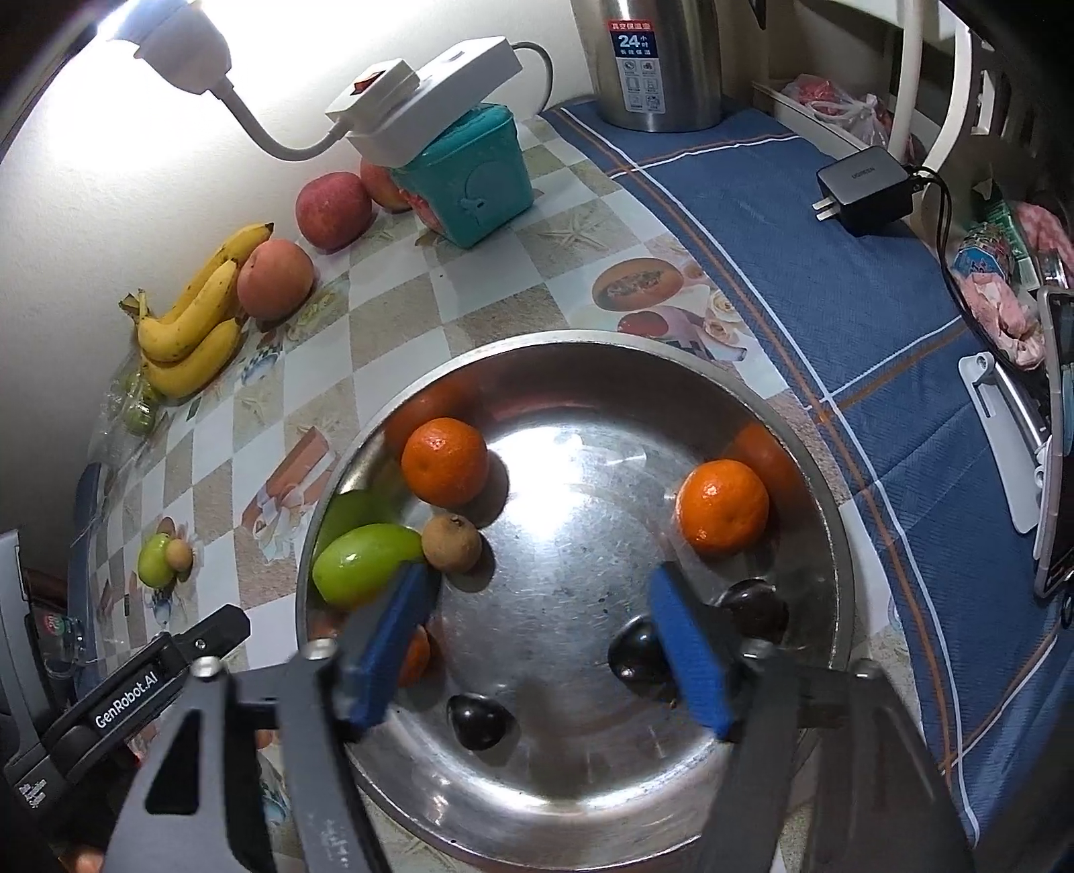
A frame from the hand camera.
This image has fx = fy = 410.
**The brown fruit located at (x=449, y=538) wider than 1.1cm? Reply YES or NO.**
YES

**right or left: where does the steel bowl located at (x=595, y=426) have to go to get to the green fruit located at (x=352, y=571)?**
left

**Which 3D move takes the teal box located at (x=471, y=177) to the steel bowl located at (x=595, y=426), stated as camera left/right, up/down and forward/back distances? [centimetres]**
right by 6.9cm, down by 16.4cm, back by 2.3cm

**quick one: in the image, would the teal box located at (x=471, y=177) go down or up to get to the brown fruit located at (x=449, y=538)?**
down

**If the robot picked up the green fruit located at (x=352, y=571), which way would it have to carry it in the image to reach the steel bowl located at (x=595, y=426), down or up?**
up

